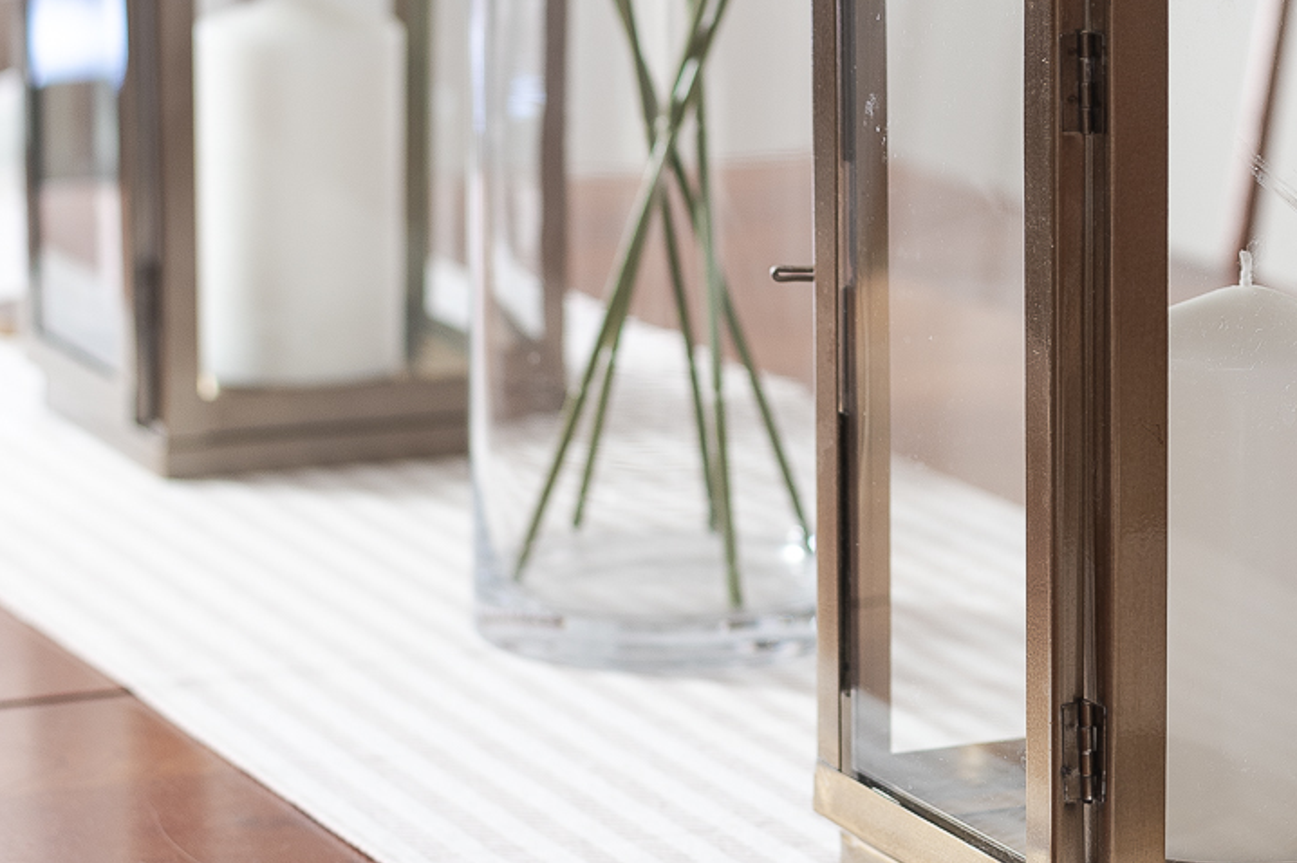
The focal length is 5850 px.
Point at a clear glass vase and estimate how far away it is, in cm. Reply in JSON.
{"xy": [647, 172], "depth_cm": 177.6}
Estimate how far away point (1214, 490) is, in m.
1.394
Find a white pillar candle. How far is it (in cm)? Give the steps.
Position in the image: (1274, 582)
Endpoints: (1247, 257), (1279, 862)
Span in the image = √((1279 − 1247)² + (862 − 257)²) = 606 px
True span ≈ 14.5 cm
Depth = focal length × true span / span in the image = 5850 × 14.5 / 606 = 140.0 cm
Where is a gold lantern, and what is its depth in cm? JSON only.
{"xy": [1052, 114], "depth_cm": 137.8}
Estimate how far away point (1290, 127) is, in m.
1.421
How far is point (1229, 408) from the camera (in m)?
1.395
